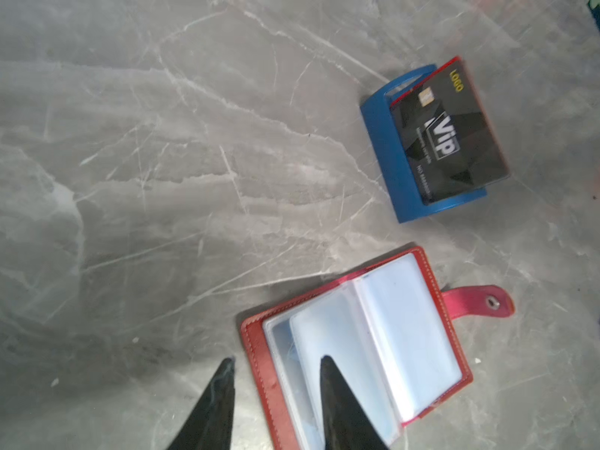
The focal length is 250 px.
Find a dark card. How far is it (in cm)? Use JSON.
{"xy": [455, 156], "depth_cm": 18.9}
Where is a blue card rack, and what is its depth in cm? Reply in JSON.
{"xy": [410, 208], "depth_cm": 20.5}
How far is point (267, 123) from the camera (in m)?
0.198
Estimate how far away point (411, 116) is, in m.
0.206
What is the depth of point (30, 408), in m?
0.125
